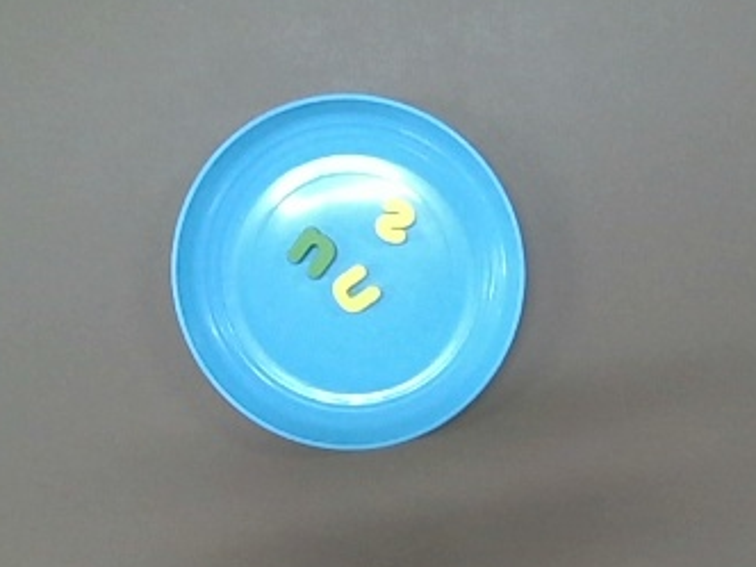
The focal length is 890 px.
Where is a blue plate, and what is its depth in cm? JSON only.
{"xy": [351, 256], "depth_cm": 50.7}
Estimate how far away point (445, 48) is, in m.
0.493
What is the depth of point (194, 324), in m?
0.503
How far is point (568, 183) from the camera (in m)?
0.504
